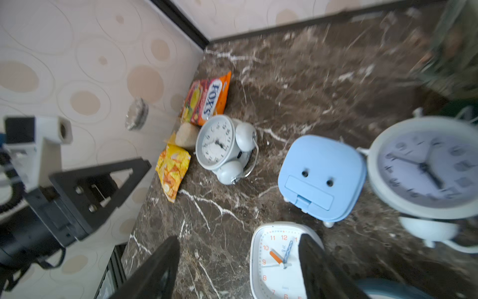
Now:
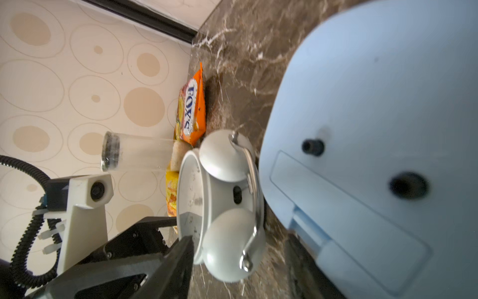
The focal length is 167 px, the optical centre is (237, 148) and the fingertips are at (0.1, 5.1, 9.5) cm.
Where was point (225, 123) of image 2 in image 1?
[248, 118]
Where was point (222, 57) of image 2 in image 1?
[248, 75]
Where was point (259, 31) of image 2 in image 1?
[285, 73]
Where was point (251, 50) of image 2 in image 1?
[278, 80]
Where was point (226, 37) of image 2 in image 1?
[254, 64]
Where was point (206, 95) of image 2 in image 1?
[227, 95]
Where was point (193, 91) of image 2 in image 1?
[217, 89]
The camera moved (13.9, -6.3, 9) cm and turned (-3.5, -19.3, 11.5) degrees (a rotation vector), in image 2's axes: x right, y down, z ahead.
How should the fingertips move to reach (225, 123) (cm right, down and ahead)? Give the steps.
Match in image 1: (248, 118)
Lens distortion: small
With the camera's turn undone = (248, 118) rotated by (3.5, 19.3, -11.5) degrees = (300, 97)
Disparity in x = 300 - 225 = 75 px
Pixels from centre = 300 - 237 = 63 px
Depth = (focal length * move right - pixels from centre * move ahead) / disparity = (167 * 13.9 - 63 * 9) / 75 = (2321.3 - 567) / 75 = 1754.3 / 75 = 23.4 cm
Right of the camera: about -1.6 cm
Down from the camera: about -3.1 cm
From the fingertips = (right, down, depth) - fingertips = (-1.6, -3.1, 23.4) - (0.1, 5.1, 9.5) = (-1.7, -8.2, 13.9) cm
Between the fingers? no
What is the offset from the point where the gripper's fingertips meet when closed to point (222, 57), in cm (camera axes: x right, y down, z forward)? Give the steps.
Match in image 1: (248, 75)
Lens distortion: small
With the camera's turn undone = (248, 75) rotated by (3.5, 19.3, -11.5) degrees = (291, 50)
Disparity in x = 291 - 222 = 69 px
Pixels from centre = 291 - 237 = 54 px
Depth = (focal length * move right - pixels from centre * move ahead) / disparity = (167 * 13.9 - 54 * 9) / 69 = (2321.3 - 486) / 69 = 1835.3 / 69 = 26.6 cm
Right of the camera: about -2.4 cm
Down from the camera: about -13.5 cm
From the fingertips = (right, down, depth) - fingertips = (-2.4, -13.5, 26.6) - (0.1, 5.1, 9.5) = (-2.5, -18.6, 17.1) cm
Between the fingers? no
